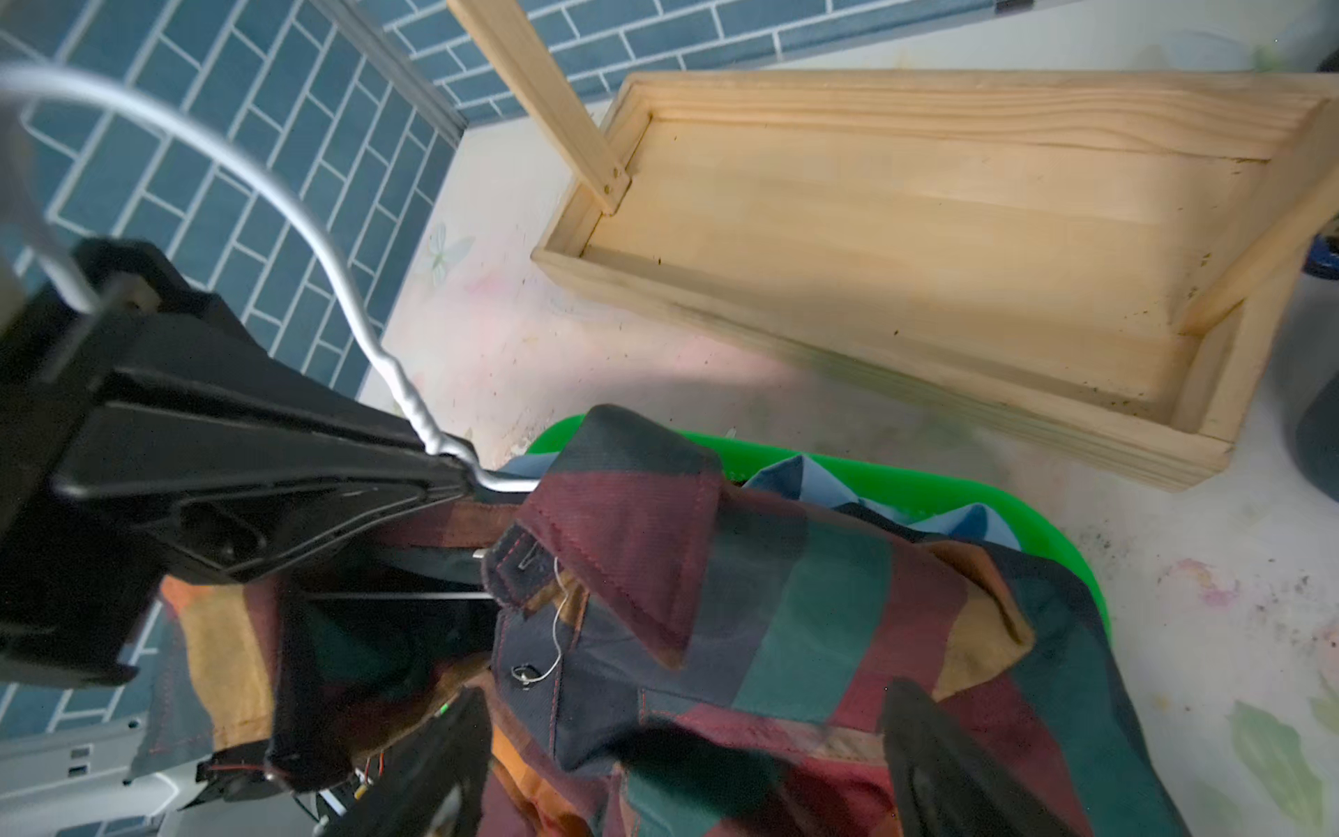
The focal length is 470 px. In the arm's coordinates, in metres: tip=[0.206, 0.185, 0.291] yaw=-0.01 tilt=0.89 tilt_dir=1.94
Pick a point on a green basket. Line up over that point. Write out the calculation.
Green basket: at (923, 495)
Going straight down, the gripper lands at: (840, 641)
Offset right in the image: about 0.062 m
Offset up in the image: about 0.076 m
Image right, in the arm's axes = (cos(yaw), sin(yaw)) = (cos(-0.01), sin(-0.01)) = (1.000, -0.010)
Image up, in the arm's axes = (-sin(yaw), cos(yaw)) = (0.010, 1.000)
Move = offset right * image right + offset up * image up = 0.062 * (1.000, -0.010) + 0.076 * (0.010, 1.000) = (0.063, 0.075) m
New position = tip + move = (0.206, 0.185) + (0.063, 0.075) = (0.269, 0.260) m
Length of the move = sqrt(0.063^2 + 0.075^2) = 0.098 m
Lined up already (within 0.02 m)? 0.098 >= 0.02, so no
